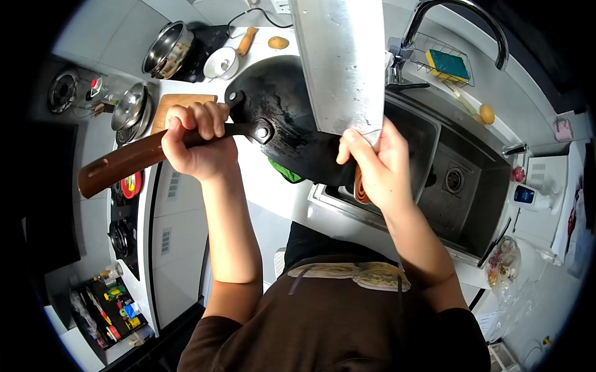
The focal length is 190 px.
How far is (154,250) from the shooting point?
2.732 feet

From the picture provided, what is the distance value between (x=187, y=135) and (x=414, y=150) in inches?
25.45

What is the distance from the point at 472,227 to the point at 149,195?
66.89 inches

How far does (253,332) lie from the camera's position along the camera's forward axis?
0.534 ft

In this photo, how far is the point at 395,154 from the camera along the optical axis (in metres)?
0.179

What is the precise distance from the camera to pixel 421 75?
44.0 cm

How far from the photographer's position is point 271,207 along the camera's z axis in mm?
555

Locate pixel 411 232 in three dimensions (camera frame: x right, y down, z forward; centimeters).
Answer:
(13.3, 5.7, 21.4)

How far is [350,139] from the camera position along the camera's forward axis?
193 millimetres

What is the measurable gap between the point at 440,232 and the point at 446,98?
1.691 ft

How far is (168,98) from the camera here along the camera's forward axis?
579mm

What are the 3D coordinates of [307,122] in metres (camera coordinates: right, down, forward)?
(0.000, -0.083, 0.230)

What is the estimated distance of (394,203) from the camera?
0.191 m

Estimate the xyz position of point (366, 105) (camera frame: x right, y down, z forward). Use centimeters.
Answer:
(5.6, -7.8, 16.3)

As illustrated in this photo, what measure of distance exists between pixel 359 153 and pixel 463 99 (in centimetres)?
56.9

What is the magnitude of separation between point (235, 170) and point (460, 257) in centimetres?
66.9

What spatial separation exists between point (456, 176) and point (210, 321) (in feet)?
3.014

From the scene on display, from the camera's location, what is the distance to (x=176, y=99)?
0.564 meters
